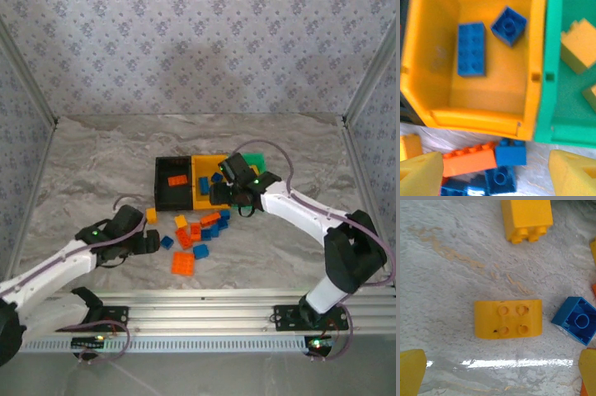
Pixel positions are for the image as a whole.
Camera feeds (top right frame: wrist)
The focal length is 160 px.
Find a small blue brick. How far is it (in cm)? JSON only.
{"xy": [508, 25], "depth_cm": 18.6}
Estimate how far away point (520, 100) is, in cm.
19.4
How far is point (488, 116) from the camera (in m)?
0.160
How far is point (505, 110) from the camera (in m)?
0.197
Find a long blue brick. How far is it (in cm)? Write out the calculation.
Location: (472, 49)
Edge pixels: (471, 23), (471, 76)
Span in the image = 76 − 23 = 53 px
Real span ≈ 6.5 cm
Depth = focal length × real span / span in the image = 160 × 6.5 / 53 = 19.6 cm
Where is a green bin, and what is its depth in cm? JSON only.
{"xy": [552, 81], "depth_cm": 11.4}
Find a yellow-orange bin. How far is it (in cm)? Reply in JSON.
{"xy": [538, 61], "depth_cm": 11.9}
